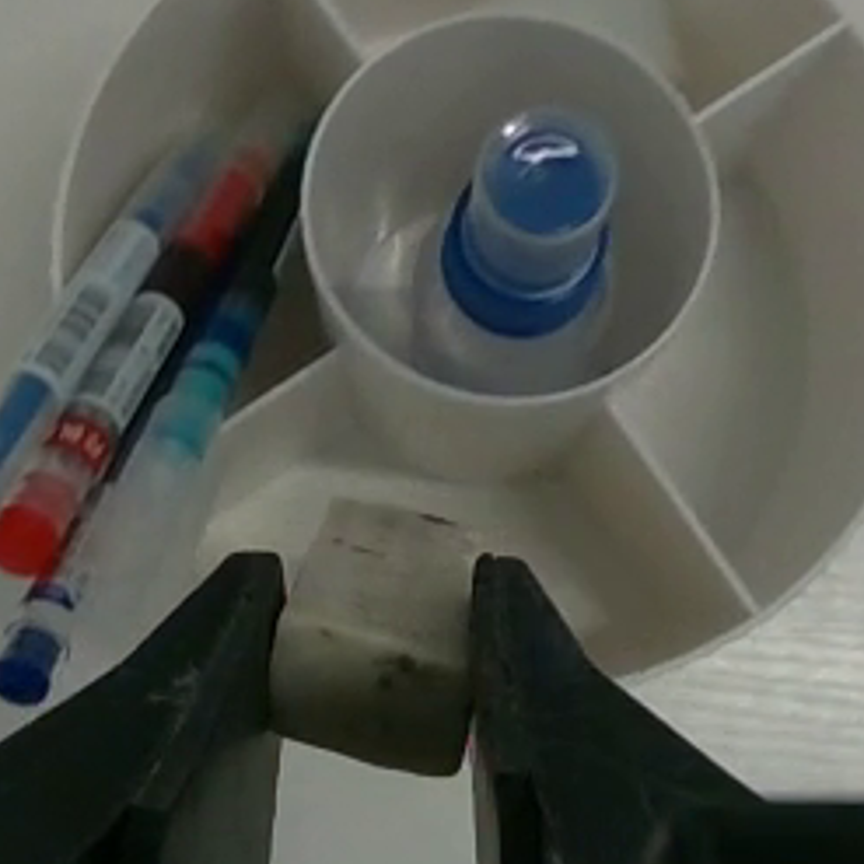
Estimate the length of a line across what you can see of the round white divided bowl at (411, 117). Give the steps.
Physical span ≈ 5.9 cm
Edge pixels: (345, 90), (636, 368)
Span in the image = sqrt((636 - 345)^2 + (368 - 90)^2) = 402 px
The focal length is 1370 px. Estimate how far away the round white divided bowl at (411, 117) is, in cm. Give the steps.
Distance = focal length * physical span / span in the image = 1370 * 5.9 / 402 = 20.1 cm
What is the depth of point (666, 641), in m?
0.224
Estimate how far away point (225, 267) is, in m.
0.237
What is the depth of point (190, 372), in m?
0.215
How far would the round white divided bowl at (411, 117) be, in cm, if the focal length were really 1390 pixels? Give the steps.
Distance = focal length * physical span / span in the image = 1390 * 5.9 / 402 = 20.4 cm
